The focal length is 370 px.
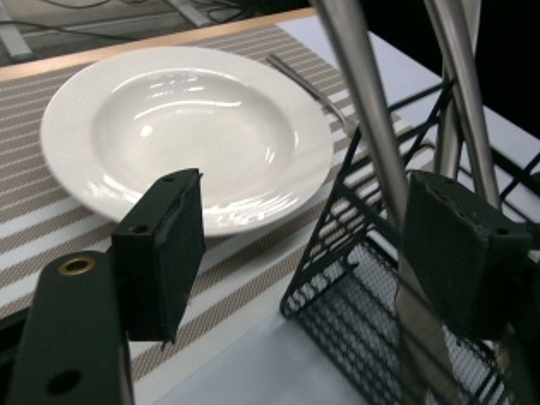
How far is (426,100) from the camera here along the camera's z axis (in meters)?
0.42

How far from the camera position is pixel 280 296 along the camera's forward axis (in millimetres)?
240

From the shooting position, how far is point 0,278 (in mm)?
220

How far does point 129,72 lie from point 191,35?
0.18 meters

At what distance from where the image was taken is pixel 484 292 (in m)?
0.07

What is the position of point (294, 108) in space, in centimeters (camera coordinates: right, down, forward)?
(2.1, -8.0, 31.9)

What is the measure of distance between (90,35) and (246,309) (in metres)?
1.61

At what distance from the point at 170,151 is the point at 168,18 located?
163.6 centimetres

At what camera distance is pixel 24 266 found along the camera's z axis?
0.742ft

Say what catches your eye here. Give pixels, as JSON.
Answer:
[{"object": "steel utensil handle", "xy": [364, 107]}]

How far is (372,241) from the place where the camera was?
25.8 centimetres

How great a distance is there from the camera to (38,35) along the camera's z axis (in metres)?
1.43

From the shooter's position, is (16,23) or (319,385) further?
(16,23)

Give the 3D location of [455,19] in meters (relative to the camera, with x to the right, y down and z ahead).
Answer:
(0.077, -0.076, 0.152)

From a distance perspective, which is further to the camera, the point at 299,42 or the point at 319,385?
the point at 299,42

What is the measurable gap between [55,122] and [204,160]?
10.5cm

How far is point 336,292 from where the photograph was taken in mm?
245

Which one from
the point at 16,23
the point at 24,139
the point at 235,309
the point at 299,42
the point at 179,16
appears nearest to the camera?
the point at 235,309
